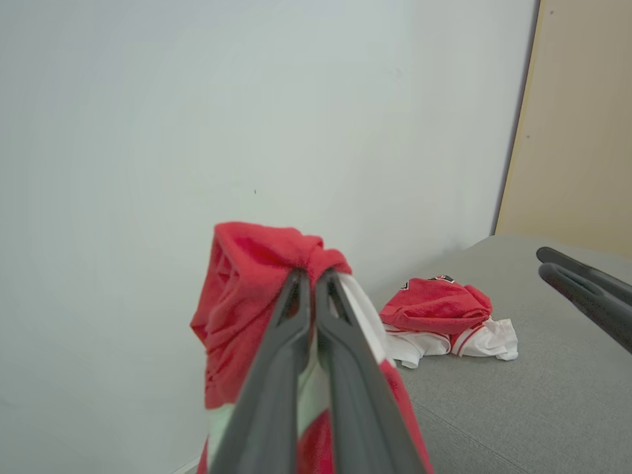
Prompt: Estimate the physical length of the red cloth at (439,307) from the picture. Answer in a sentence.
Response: Based on the photo, the length of the red cloth at (439,307) is estimated at 16.3cm.

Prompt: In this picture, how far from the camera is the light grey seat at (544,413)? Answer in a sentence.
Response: The light grey seat at (544,413) appears at a camera distance of 41.9cm.

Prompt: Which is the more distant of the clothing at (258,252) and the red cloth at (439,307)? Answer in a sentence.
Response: Of the clothing at (258,252) and the red cloth at (439,307), the one sitting further away is the red cloth.

